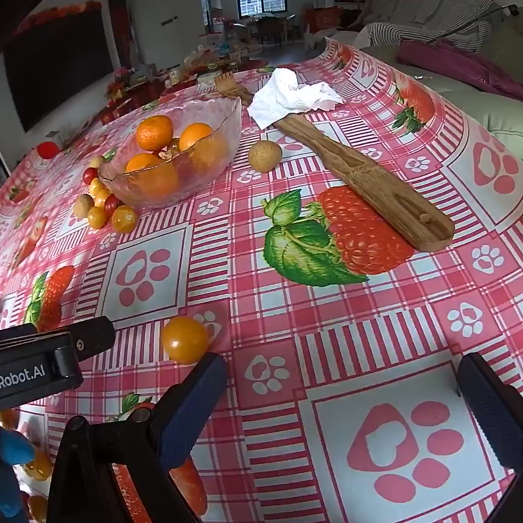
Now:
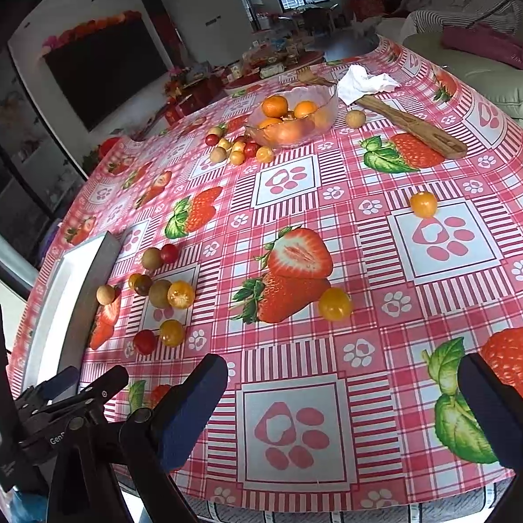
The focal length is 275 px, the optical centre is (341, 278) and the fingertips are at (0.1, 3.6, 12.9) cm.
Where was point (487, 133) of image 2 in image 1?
[489, 201]
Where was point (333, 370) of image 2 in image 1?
out of view
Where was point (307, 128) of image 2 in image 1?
[188, 171]
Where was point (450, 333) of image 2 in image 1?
out of view
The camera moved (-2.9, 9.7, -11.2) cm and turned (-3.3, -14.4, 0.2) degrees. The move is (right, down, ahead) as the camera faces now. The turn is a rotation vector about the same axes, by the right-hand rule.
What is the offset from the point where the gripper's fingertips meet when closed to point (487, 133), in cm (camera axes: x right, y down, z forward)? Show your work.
Match in image 1: (489, 201)
Lens distortion: too large to triangulate
Depth by eye ≈ 23.1 cm
Right of the camera ≈ 15.6 cm
Down from the camera ≈ -15.4 cm
Offset = (right, down, depth) − fingertips = (15.6, -15.4, 23.1) − (0.1, 3.6, 12.9) = (15.5, -19.0, 10.2) cm
Between the fingers? no
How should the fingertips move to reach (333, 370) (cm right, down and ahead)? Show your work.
Match in image 1: out of view, so can't triangulate
Depth by eye ≈ 16.4 cm
Right of the camera ≈ -0.5 cm
Down from the camera ≈ 5.7 cm
Offset = (right, down, depth) − fingertips = (-0.5, 5.7, 16.4) − (0.1, 3.6, 12.9) = (-0.6, 2.1, 3.5) cm
Between the fingers? no
